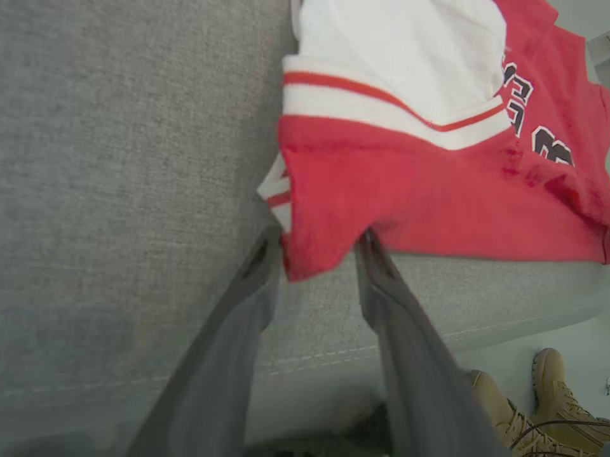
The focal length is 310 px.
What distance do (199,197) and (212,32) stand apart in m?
0.059

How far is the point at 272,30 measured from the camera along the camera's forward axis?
0.118 m

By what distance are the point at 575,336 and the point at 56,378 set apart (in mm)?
1609

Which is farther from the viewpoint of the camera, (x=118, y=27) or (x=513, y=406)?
(x=513, y=406)

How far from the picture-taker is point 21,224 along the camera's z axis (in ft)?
0.268

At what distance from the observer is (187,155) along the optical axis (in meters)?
0.102

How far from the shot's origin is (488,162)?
185 millimetres

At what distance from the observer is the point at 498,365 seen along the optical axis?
2.642ft

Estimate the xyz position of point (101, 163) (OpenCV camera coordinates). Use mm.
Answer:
(-60, -19, 90)

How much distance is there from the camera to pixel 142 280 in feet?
0.325

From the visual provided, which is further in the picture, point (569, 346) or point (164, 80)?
point (569, 346)

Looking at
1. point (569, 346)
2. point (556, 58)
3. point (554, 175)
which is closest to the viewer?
point (554, 175)

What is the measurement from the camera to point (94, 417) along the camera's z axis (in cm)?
9.7

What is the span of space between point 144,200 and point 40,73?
4.4 cm

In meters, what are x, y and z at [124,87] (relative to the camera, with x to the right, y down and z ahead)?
(-0.055, -0.043, 0.092)

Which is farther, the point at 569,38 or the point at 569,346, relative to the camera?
the point at 569,346

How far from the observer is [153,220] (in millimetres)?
99

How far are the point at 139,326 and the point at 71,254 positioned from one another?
1.20 inches

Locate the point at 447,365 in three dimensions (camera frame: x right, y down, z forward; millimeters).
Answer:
(29, 28, 64)

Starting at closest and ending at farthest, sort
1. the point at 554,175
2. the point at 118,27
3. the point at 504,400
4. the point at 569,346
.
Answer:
the point at 118,27 → the point at 554,175 → the point at 504,400 → the point at 569,346

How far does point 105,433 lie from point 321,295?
8.9cm

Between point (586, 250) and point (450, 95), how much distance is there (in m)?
0.243

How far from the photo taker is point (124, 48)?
9.2 cm
